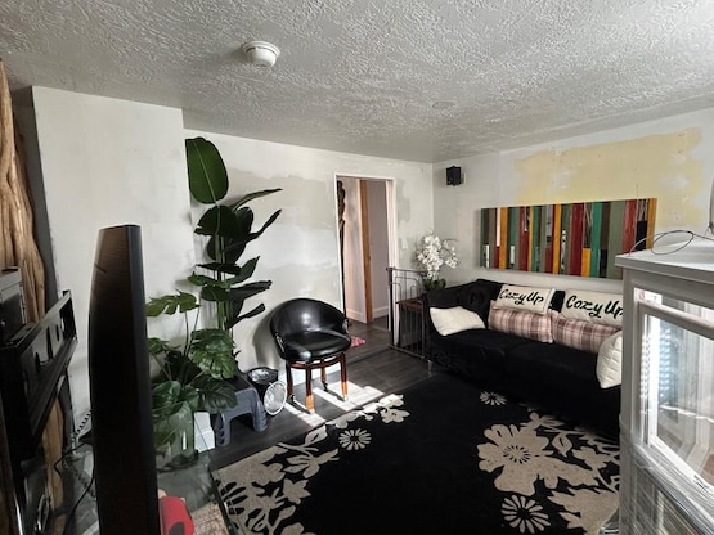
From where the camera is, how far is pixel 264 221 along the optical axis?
3052mm

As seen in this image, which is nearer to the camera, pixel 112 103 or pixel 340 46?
pixel 340 46

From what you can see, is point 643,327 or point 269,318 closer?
point 643,327

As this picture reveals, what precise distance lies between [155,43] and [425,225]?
3.42m

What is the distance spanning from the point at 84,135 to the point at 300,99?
1194mm

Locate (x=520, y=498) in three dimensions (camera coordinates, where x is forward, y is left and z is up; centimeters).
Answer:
(173, -87, -122)

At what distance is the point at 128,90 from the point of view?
1.85 m

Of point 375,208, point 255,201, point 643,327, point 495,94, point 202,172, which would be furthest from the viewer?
point 375,208

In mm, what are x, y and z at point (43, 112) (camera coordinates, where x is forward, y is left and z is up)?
(1808, 1621, 812)

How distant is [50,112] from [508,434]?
10.9 ft

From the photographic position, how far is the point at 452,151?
3.47 meters

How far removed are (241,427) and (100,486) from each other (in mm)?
2135

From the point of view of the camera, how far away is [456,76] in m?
1.65

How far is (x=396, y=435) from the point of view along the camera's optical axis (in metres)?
2.31

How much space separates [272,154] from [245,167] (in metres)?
0.28

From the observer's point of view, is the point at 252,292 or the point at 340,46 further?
the point at 252,292

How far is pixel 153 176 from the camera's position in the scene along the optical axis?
209cm

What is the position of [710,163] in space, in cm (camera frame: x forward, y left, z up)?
(220, -255, 75)

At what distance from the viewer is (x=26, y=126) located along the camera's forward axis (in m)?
1.92

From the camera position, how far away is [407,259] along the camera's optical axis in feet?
13.9

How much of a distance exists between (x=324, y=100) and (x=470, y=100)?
90cm

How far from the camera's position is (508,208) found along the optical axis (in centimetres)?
343

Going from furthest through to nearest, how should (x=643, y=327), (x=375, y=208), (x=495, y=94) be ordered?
(x=375, y=208) > (x=495, y=94) > (x=643, y=327)
